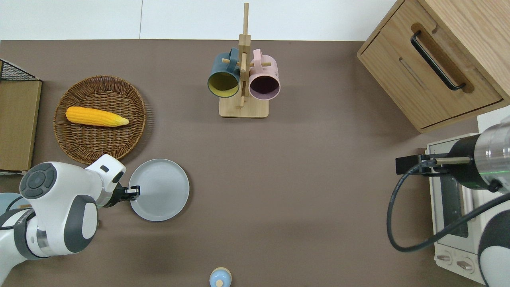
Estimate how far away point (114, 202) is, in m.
0.694
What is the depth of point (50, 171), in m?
0.503
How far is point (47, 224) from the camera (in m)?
0.497
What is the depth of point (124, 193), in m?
0.727
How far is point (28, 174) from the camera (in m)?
0.503
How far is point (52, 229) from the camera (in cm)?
49.8
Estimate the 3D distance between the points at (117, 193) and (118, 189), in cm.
1.0
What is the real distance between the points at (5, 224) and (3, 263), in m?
0.068
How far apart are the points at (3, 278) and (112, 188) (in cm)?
23.6
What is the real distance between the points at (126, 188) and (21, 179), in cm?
25.8
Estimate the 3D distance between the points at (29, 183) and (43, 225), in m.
0.080
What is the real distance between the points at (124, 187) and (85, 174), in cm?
16.8
